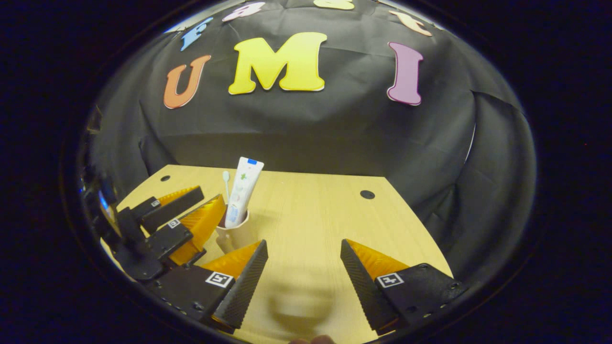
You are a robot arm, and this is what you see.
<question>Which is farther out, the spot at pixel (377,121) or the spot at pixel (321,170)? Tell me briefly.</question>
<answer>It's the spot at pixel (321,170).</answer>
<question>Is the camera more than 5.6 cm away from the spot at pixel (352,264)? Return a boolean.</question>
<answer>True</answer>
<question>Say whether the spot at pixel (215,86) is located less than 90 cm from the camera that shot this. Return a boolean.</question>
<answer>True</answer>
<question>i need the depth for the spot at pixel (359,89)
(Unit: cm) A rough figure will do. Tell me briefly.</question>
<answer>It's roughly 41 cm from the lens.</answer>
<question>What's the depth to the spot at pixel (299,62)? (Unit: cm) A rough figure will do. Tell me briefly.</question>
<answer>Approximately 39 cm.</answer>
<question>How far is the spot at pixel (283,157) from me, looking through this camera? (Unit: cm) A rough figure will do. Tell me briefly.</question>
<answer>It's 57 cm away.</answer>
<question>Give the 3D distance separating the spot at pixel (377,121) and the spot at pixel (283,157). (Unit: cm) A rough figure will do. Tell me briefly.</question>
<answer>About 38 cm apart.</answer>
